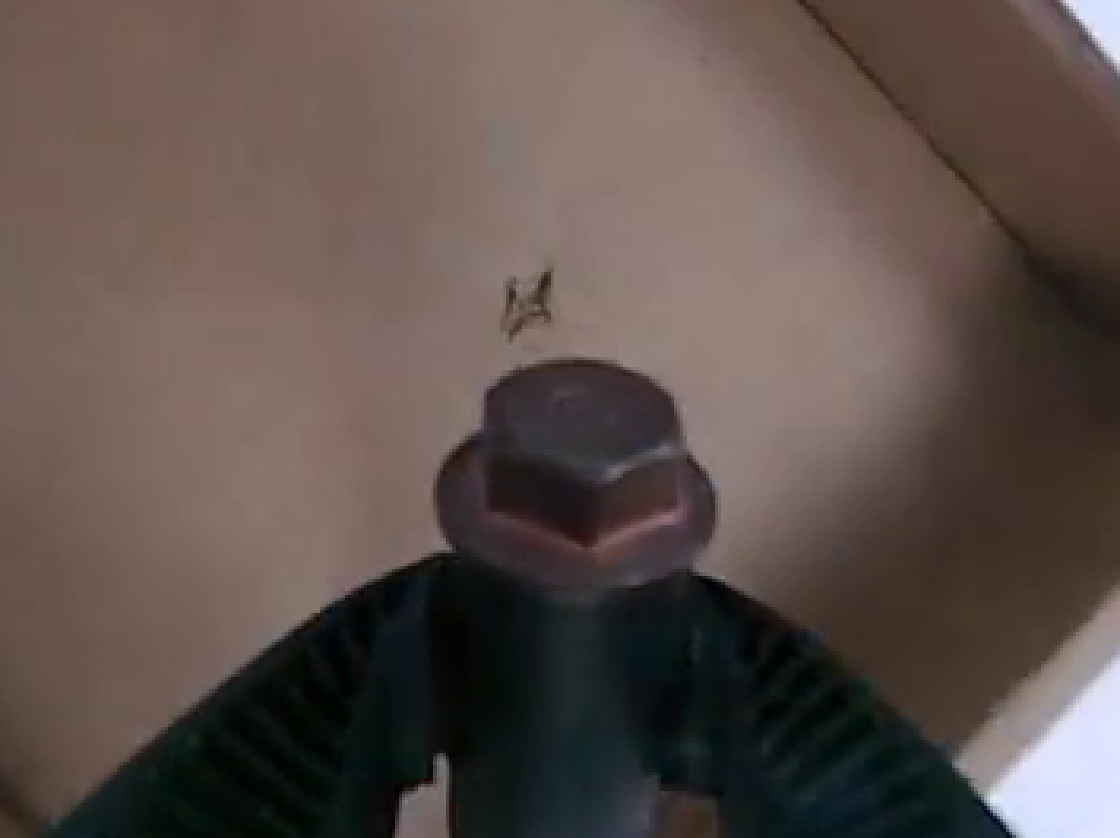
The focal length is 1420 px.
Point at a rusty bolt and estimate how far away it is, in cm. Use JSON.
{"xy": [574, 472], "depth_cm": 9.9}
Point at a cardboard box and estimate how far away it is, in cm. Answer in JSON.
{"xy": [197, 219], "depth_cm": 19.7}
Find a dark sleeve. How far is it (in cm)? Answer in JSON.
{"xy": [548, 770], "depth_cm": 11.4}
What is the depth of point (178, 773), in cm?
9.3
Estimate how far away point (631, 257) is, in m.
0.205
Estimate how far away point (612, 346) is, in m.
0.204
